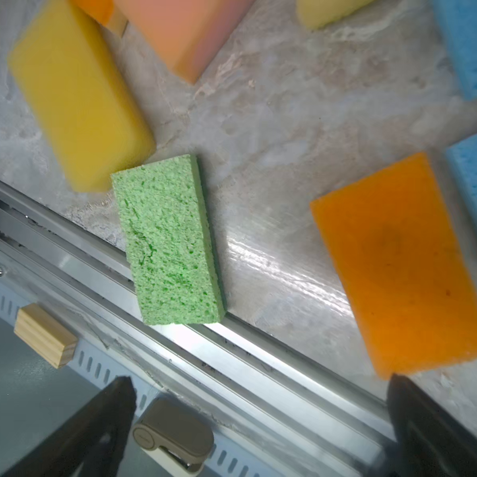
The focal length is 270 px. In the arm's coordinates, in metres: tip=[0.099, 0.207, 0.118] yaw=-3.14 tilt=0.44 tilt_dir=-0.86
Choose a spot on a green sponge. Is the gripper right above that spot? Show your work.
Green sponge: at (159, 197)
Where the gripper would land: (299, 291)
Offset right in the image ≈ -0.102 m
Offset up in the image ≈ 0.063 m
Image right, in the arm's axes = (cos(yaw), sin(yaw)) = (cos(-3.14), sin(-3.14)) = (-1.000, -0.002)
Image up, in the arm's axes = (-sin(yaw), cos(yaw)) = (0.002, -1.000)
Move = offset right * image right + offset up * image up = -0.102 * (-1.000, -0.002) + 0.063 * (0.002, -1.000) = (0.102, -0.063) m
Target = tip + move = (0.099, 0.207) + (0.102, -0.063) = (0.201, 0.144) m
Length of the move = sqrt(0.102^2 + (-0.063)^2) = 0.120 m
Lined up (within 0.02 m)? 0.120 >= 0.02, so no
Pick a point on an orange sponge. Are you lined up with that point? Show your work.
Orange sponge: at (382, 221)
Where the gripper would land: (299, 291)
Offset right in the image ≈ 0.049 m
Offset up in the image ≈ 0.051 m
Image right, in the arm's axes = (cos(yaw), sin(yaw)) = (cos(-3.14), sin(-3.14)) = (-1.000, -0.002)
Image up, in the arm's axes = (-sin(yaw), cos(yaw)) = (0.002, -1.000)
Move = offset right * image right + offset up * image up = 0.049 * (-1.000, -0.002) + 0.051 * (0.002, -1.000) = (-0.049, -0.051) m
Target = tip + move = (0.099, 0.207) + (-0.049, -0.051) = (0.050, 0.156) m
Length of the move = sqrt((-0.049)^2 + (-0.051)^2) = 0.071 m
Lined up (within 0.02 m)? 0.071 >= 0.02, so no
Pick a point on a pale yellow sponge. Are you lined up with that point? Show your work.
Pale yellow sponge: at (311, 18)
Where the gripper would land: (299, 291)
Offset right in the image ≈ 0.006 m
Offset up in the image ≈ 0.155 m
Image right, in the arm's axes = (cos(yaw), sin(yaw)) = (cos(-3.14), sin(-3.14)) = (-1.000, -0.002)
Image up, in the arm's axes = (-sin(yaw), cos(yaw)) = (0.002, -1.000)
Move = offset right * image right + offset up * image up = 0.006 * (-1.000, -0.002) + 0.155 * (0.002, -1.000) = (-0.006, -0.155) m
Target = tip + move = (0.099, 0.207) + (-0.006, -0.155) = (0.093, 0.052) m
Length of the move = sqrt((-0.006)^2 + (-0.155)^2) = 0.155 m
Lined up (within 0.02 m)? 0.155 >= 0.02, so no
